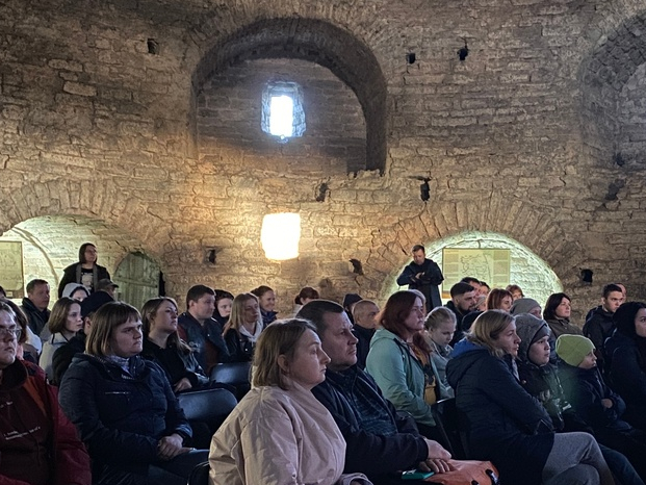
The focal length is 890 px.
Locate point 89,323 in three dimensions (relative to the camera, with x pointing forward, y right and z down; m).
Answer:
(4.13, -1.04, 0.37)

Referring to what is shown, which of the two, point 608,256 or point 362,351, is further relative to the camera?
point 608,256

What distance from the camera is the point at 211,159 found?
1364 centimetres

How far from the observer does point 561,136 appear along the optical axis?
12.0 m

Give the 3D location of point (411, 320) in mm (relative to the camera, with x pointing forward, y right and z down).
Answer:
(4201, 422, 369)

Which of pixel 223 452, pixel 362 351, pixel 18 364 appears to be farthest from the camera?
pixel 362 351

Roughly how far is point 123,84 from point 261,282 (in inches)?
129

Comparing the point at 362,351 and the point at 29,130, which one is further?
the point at 29,130

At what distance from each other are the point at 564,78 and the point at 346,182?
337 centimetres

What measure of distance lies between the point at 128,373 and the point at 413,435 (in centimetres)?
145

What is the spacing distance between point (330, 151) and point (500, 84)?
15.1ft

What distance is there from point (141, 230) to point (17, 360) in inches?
370

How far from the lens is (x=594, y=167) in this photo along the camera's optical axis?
473 inches

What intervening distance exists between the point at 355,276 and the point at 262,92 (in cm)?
472

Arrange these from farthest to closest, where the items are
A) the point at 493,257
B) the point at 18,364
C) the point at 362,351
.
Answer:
1. the point at 493,257
2. the point at 362,351
3. the point at 18,364

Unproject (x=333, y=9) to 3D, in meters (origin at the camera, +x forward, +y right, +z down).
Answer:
(12.95, 0.18, -3.27)

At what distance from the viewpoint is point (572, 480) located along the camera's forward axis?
3.87 metres

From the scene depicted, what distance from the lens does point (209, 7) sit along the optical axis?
1295cm

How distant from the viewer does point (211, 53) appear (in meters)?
13.4

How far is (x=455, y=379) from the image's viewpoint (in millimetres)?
4020

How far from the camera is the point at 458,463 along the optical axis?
10.7 ft

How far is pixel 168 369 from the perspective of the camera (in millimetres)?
5062

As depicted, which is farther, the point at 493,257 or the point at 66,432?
the point at 493,257
